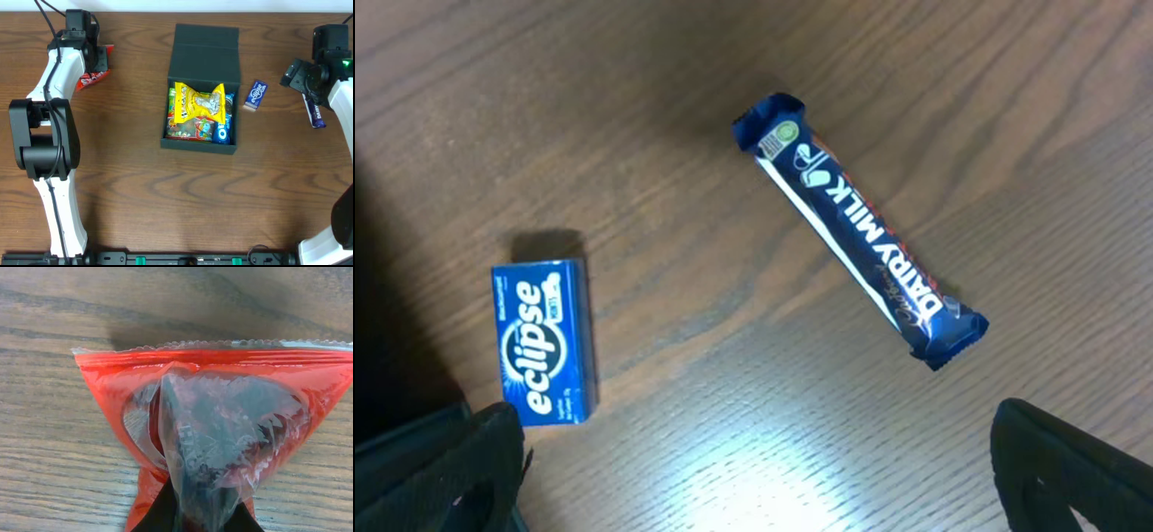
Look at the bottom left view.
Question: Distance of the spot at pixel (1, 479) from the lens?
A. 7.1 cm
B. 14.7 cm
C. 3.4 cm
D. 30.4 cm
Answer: B

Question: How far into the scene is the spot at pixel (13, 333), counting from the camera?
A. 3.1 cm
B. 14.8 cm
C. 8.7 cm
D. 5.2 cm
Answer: B

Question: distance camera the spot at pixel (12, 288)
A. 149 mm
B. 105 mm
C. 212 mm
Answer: A

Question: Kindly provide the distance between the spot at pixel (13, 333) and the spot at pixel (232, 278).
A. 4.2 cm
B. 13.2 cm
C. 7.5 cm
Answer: B

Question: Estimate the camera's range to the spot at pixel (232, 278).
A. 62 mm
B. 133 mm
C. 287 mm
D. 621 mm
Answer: B

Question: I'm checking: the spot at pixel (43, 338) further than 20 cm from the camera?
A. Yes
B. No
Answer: B

